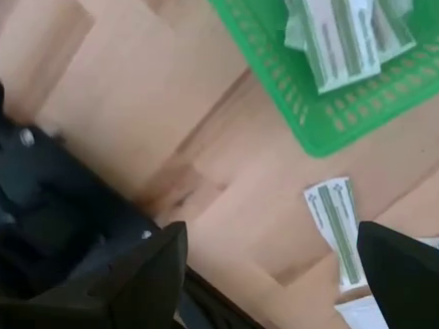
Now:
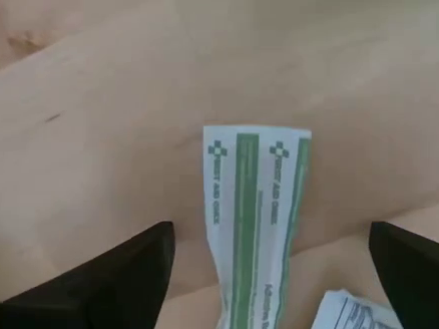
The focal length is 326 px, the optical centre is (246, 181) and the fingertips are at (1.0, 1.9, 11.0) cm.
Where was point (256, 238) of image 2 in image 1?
[342, 226]
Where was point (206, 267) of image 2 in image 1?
[325, 246]
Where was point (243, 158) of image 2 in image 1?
[323, 197]
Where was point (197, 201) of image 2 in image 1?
[311, 220]
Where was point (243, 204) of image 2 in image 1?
[330, 214]
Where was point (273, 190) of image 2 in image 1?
[341, 204]
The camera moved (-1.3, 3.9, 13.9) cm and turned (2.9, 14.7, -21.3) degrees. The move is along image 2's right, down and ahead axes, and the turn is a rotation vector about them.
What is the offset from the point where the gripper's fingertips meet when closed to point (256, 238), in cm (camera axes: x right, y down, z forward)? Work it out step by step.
In image 1: (342, 226)
Lens distortion: small
With the camera's turn undone = (342, 226) rotated by (-2.9, -14.7, 21.3) degrees = (233, 257)
Shift in x = 233 − 256 = -23 px
Pixels from centre = 233 − 246 = -13 px
Depth = (focal length × move right − pixels from centre × move ahead) ÷ shift = (326 × (-1.3) − (-13) × 13.9) ÷ (-23) = (-423.8 − (-180.7)) ÷ (-23) = -243.1 ÷ (-23) = 10.6 cm
Right of the camera = (x − centre x) × depth ÷ focal length = (256 − 246) × 10.6 ÷ 326 = 0.3 cm
Down from the camera = (y − centre y) × depth ÷ focal length = (238 − 181) × 10.6 ÷ 326 = 1.9 cm
Offset = (right, down, depth) − fingertips = (0.3, 1.9, 10.6) − (1.0, 1.9, 11.0) = (-0.7, 0.0, -0.4) cm
Is that point where the fingertips would close? yes
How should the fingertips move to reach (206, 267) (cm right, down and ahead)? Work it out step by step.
In image 1: (325, 246)
Lens distortion: small
With the camera's turn undone = (325, 246) rotated by (-2.9, -14.7, 21.3) degrees = (211, 271)
Shift in x = 211 − 206 = 5 px, too small to triangulate
Depth ≈ 11.8 cm
Right of the camera = (x − centre x) × depth ÷ focal length = (206 − 246) × 11.8 ÷ 326 = -1.4 cm
Down from the camera = (y − centre y) × depth ÷ focal length = (267 − 181) × 11.8 ÷ 326 = 3.1 cm
Offset = (right, down, depth) − fingertips = (-1.4, 3.1, 11.8) − (1.0, 1.9, 11.0) = (-2.4, 1.2, 0.8) cm
Is that point where the fingertips would close? maybe
